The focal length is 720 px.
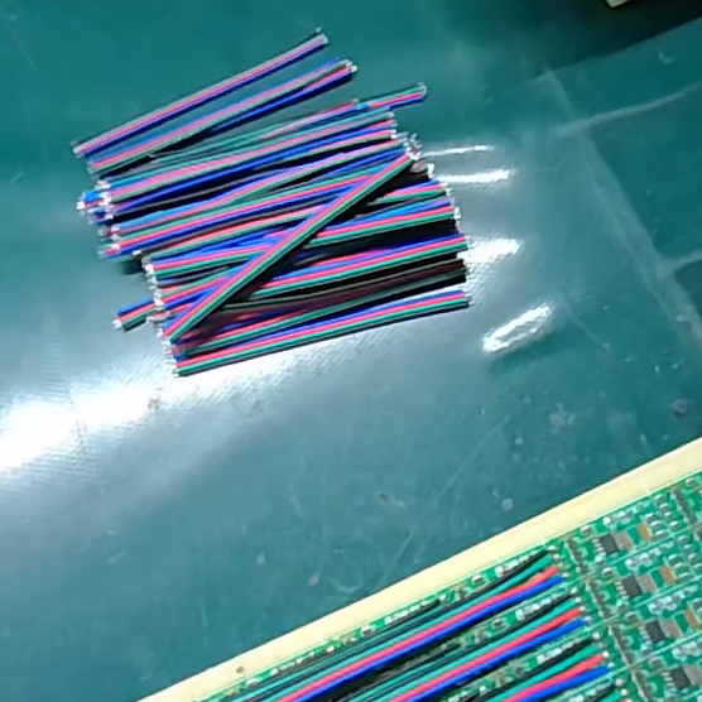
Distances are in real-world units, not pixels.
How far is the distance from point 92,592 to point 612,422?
163 millimetres

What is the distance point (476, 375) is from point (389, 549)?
0.059 meters

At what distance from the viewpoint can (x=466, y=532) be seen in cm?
21.1

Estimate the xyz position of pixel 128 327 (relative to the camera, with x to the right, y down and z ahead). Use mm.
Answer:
(-72, -8, 232)

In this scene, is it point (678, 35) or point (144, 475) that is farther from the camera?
point (678, 35)

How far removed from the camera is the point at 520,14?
0.857 ft

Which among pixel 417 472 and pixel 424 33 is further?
pixel 424 33

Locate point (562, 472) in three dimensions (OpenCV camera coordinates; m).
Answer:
(0.063, 0.037, 0.214)

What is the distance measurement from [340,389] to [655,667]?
11.4 centimetres

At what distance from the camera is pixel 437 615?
0.189 meters

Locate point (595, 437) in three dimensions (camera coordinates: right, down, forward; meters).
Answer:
(0.074, 0.026, 0.217)

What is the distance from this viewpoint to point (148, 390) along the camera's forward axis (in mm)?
225

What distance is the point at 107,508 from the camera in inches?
8.47

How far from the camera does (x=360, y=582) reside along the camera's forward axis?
0.679ft

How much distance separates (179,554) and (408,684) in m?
0.075

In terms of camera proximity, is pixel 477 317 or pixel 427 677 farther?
pixel 477 317

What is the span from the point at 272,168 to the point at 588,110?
11.2 centimetres

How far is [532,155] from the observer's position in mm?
245

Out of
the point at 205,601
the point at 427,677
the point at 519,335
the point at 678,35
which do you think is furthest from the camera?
the point at 678,35

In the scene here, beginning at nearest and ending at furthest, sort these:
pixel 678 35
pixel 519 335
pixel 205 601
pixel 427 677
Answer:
pixel 427 677
pixel 205 601
pixel 519 335
pixel 678 35

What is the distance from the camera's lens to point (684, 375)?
0.729ft

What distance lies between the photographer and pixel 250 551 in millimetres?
210

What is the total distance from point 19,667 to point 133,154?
165mm
